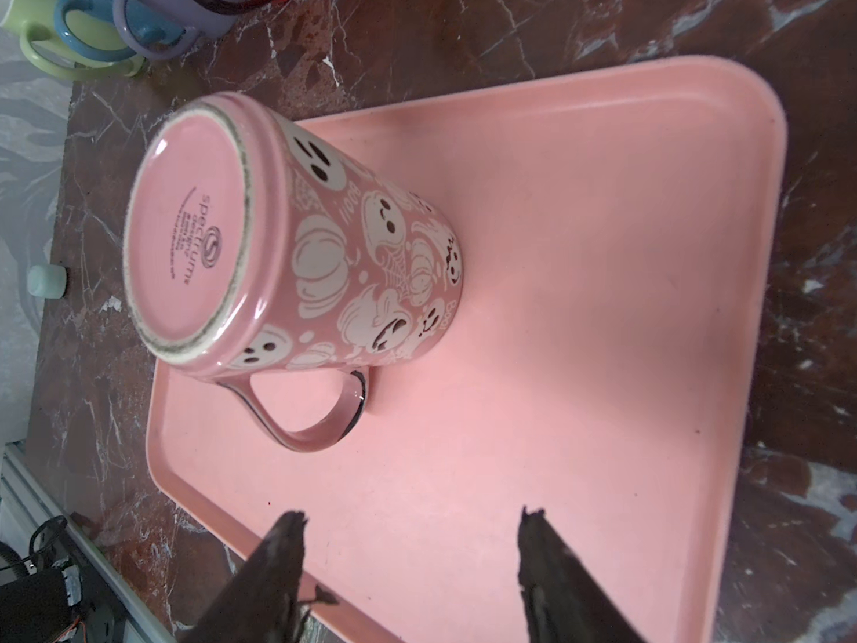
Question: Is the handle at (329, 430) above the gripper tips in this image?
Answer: Yes.

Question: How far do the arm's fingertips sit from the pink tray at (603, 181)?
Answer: 14.7 cm.

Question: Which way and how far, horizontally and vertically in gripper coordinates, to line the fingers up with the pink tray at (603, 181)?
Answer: The gripper should go 8.2 cm right and 5.8 cm up.

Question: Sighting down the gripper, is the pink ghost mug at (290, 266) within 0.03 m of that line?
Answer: no

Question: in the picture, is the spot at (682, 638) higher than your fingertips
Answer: No.

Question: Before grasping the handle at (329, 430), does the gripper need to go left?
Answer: yes

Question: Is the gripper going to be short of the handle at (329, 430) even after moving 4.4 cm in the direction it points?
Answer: yes

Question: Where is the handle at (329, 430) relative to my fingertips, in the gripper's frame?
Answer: Measured from the fingertips in the end effector's frame, the handle at (329, 430) lies 4.2 cm left, 5.8 cm down and 9.4 cm forward.

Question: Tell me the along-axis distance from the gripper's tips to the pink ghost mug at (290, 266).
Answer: I'd say 3.9 cm.

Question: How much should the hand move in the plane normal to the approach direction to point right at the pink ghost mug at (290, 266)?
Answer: Shift 3.3 cm left and 4.9 cm up.

